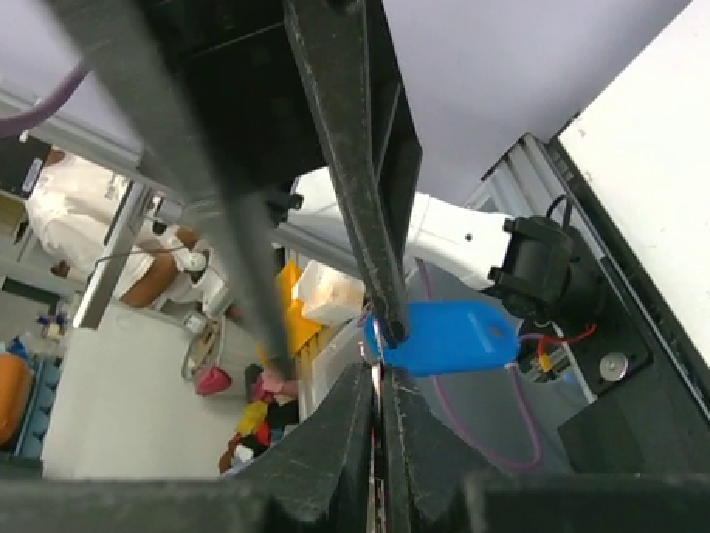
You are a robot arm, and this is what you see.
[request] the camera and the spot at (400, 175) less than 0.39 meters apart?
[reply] Yes
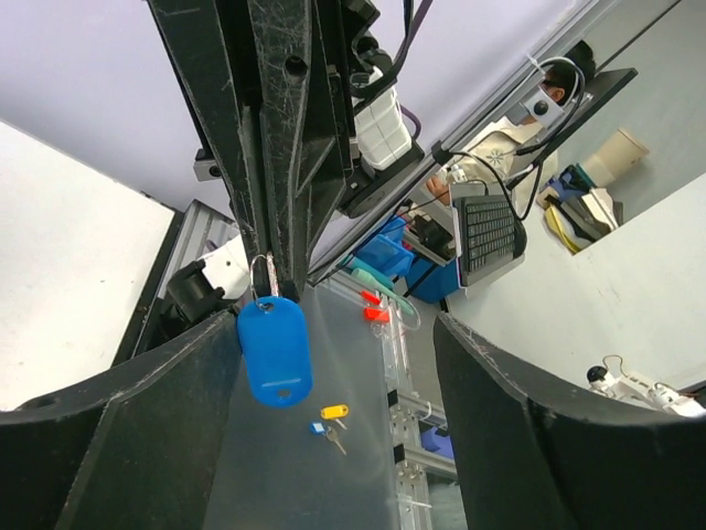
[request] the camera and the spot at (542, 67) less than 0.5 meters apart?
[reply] No
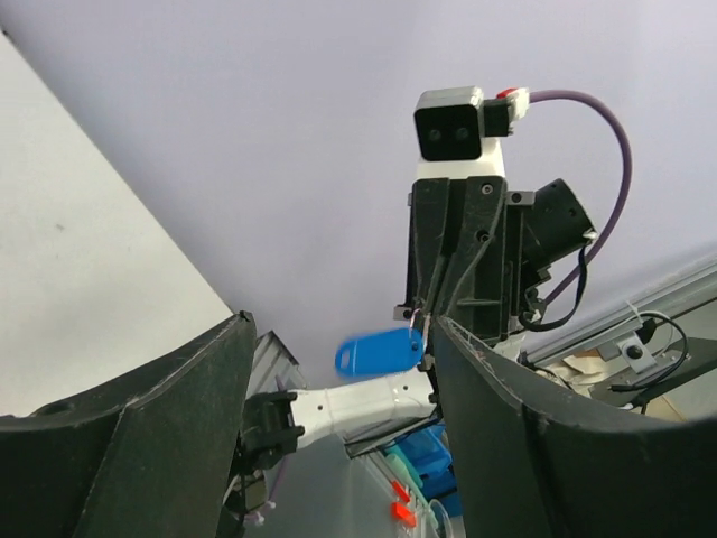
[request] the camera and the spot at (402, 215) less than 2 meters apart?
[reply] Yes
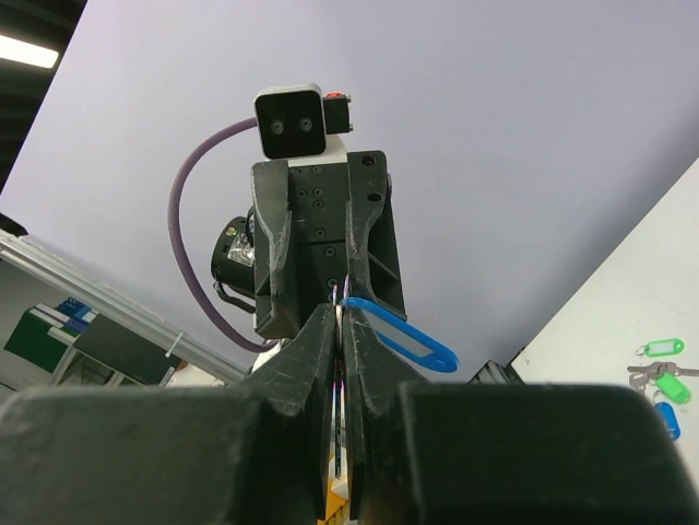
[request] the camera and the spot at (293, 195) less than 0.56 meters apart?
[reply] Yes
